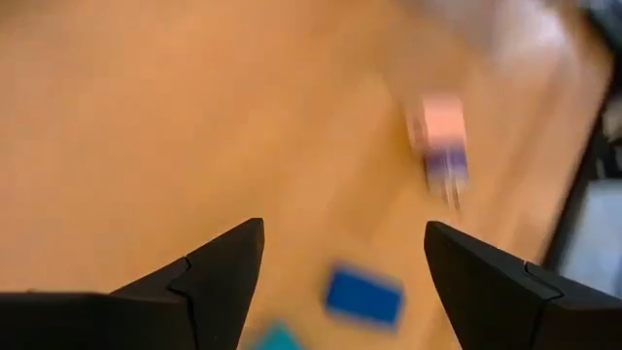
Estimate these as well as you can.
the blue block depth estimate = 25.9 centimeters
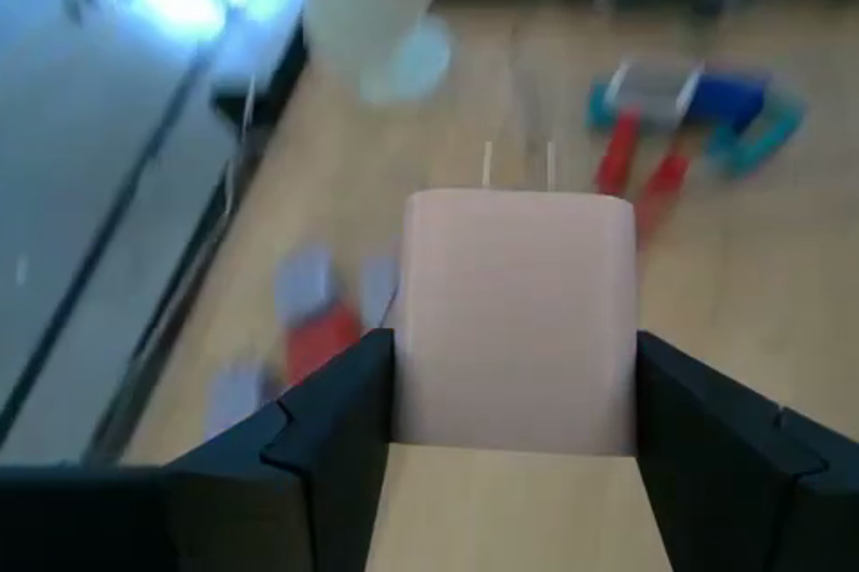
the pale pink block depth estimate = 9.9 centimeters
